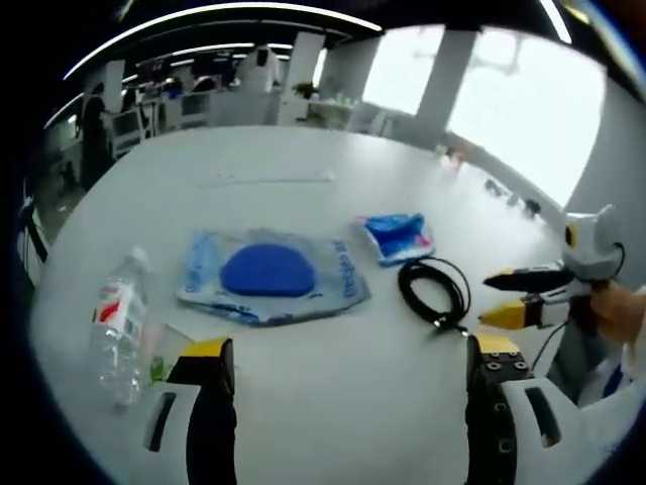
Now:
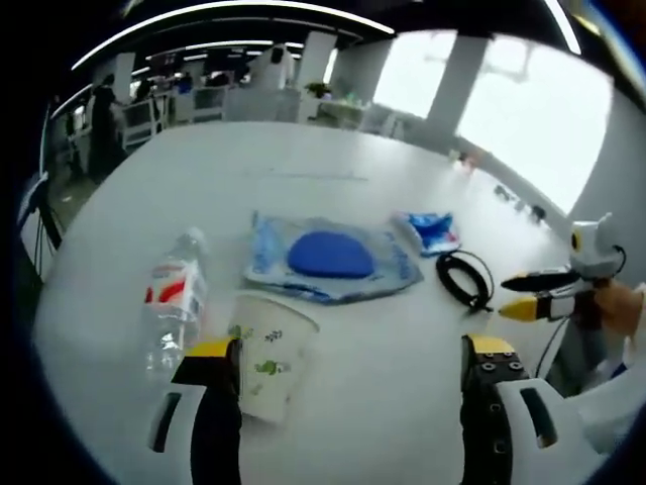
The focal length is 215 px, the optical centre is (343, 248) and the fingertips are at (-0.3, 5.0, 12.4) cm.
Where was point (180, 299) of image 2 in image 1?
[115, 320]
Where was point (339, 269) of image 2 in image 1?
[273, 286]
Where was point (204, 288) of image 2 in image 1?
[142, 308]
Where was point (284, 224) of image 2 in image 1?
[223, 238]
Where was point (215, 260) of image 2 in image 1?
[159, 278]
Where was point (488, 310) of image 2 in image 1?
[460, 330]
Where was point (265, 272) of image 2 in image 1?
[197, 291]
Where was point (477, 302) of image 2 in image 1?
[446, 321]
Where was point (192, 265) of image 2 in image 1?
[128, 286]
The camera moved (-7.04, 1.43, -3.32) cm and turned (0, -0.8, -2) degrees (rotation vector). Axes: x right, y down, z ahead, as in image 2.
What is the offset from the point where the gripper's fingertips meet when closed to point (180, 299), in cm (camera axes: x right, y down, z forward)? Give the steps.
In image 1: (115, 320)
Lens distortion: too large to triangulate
Depth by eye ≈ 13.1 cm
Right of the camera ≈ -12.9 cm
Down from the camera ≈ 4.0 cm
From the fingertips = (right, down, depth) − fingertips = (-12.9, 4.0, 13.1) − (-0.3, 5.0, 12.4) = (-12.6, -1.0, 0.7) cm
Between the fingers? no
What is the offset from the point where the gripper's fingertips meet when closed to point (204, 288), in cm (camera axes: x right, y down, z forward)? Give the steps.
In image 1: (142, 308)
Lens distortion: too large to triangulate
Depth by eye ≈ 17.9 cm
Right of the camera ≈ -13.9 cm
Down from the camera ≈ 4.0 cm
From the fingertips = (right, down, depth) − fingertips = (-13.9, 4.0, 17.9) − (-0.3, 5.0, 12.4) = (-13.6, -1.0, 5.5) cm
Between the fingers? no
